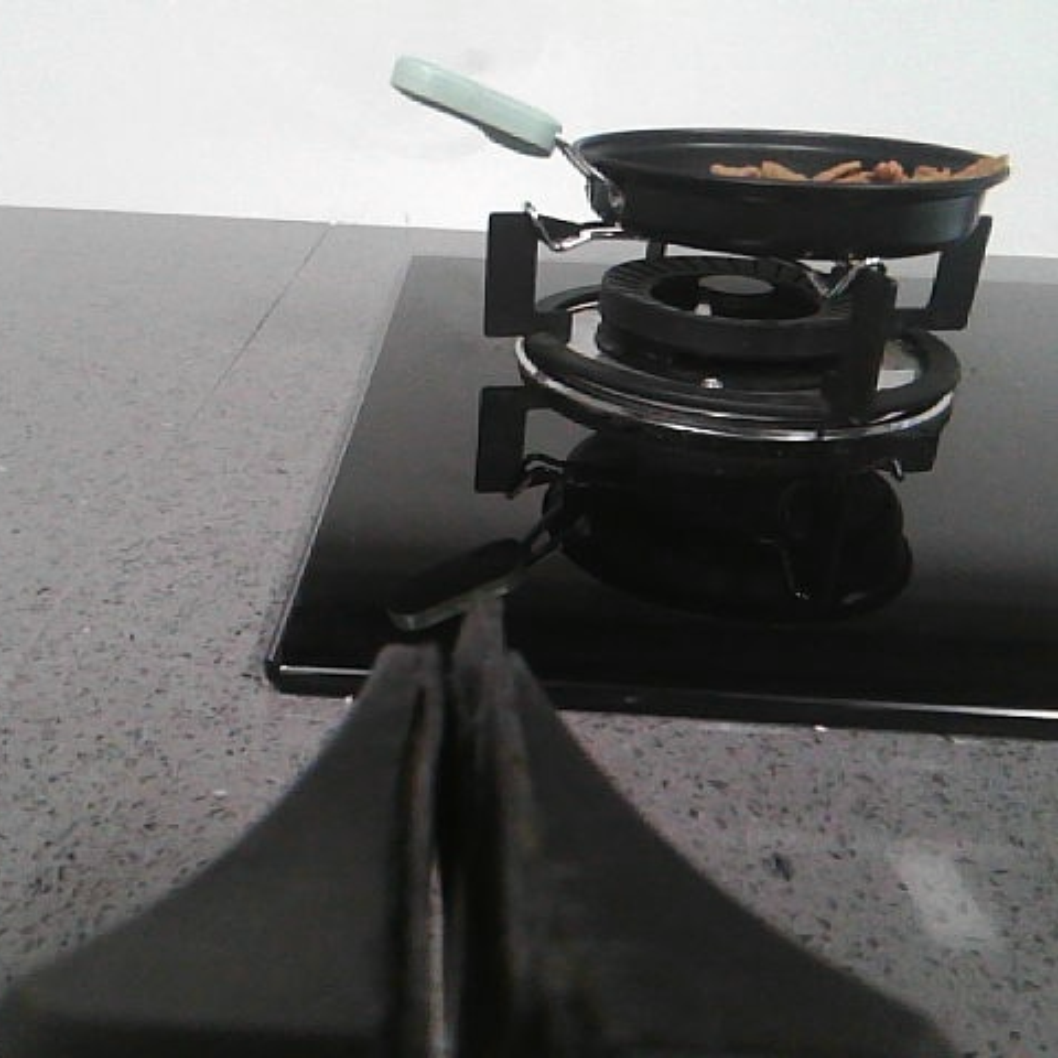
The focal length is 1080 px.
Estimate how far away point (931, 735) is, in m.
0.243
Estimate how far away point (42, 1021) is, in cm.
5.2
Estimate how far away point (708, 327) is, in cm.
40.2
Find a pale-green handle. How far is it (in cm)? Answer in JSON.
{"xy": [512, 122], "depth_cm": 38.3}
